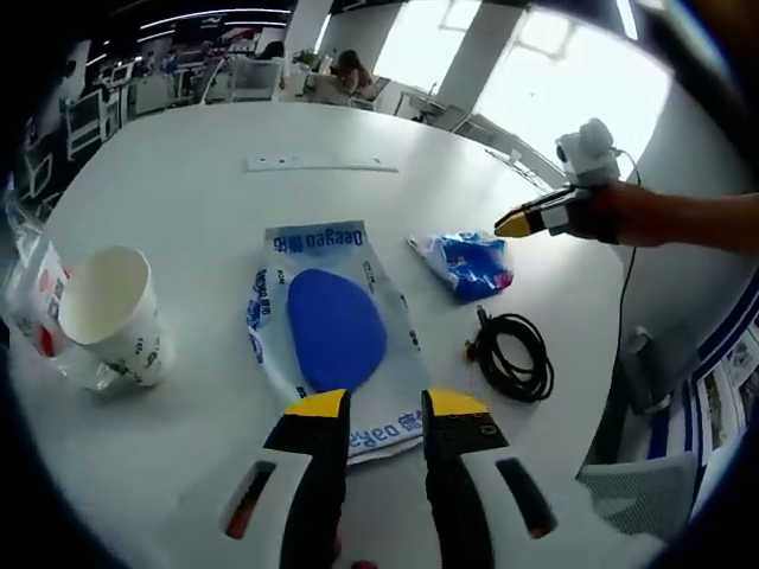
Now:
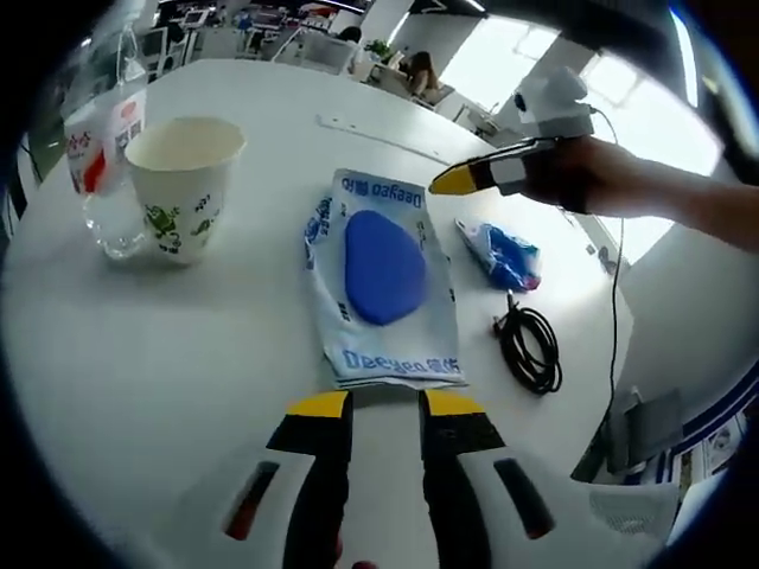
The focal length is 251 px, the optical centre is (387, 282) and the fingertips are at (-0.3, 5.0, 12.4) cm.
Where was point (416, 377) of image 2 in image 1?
[389, 444]
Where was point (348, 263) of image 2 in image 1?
[297, 342]
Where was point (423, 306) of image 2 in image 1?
[385, 361]
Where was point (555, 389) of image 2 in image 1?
[547, 393]
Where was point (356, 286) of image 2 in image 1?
[310, 365]
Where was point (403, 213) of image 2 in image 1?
[346, 259]
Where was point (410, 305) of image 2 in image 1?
[371, 364]
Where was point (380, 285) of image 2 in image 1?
[335, 355]
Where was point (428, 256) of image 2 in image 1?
[380, 300]
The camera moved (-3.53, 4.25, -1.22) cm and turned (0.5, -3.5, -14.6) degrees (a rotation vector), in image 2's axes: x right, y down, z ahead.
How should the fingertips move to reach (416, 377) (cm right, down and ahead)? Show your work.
Same point in image 1: (389, 444)
Lens distortion: too large to triangulate
Depth by eye ~ 14.4 cm
Right of the camera ~ 1.8 cm
Down from the camera ~ 5.8 cm
Offset = (right, down, depth) - fingertips = (1.8, 5.8, 14.4) - (-0.3, 5.0, 12.4) = (2.1, 0.8, 2.0) cm
Between the fingers? no
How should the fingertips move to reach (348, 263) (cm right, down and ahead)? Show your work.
Same point in image 1: (297, 342)
Lens distortion: small
Corrected for the turn = (297, 342) rotated by (-0.5, 3.5, 14.6) degrees = (302, 321)
Parallax in y = 321 - 263 = 58 px
Pixels from centre = 321 - 282 = 39 px
Depth = (focal length * move down - pixels from centre * move ahead) / parallax = (251 * 4.25 - 39 * (-1.22)) / 58 = (1066.75 - (-47.58)) / 58 = 1114.33 / 58 = 19.2 cm
Right of the camera = (x - centre x) * depth / focal length = (348 - 387) * 19.2 / 251 = -3.0 cm
Down from the camera = (y - centre y) * depth / focal length = (263 - 282) * 19.2 / 251 = -1.5 cm
Offset = (right, down, depth) - fingertips = (-3.0, -1.5, 19.2) - (-0.3, 5.0, 12.4) = (-2.7, -6.5, 6.8) cm
Between the fingers? no
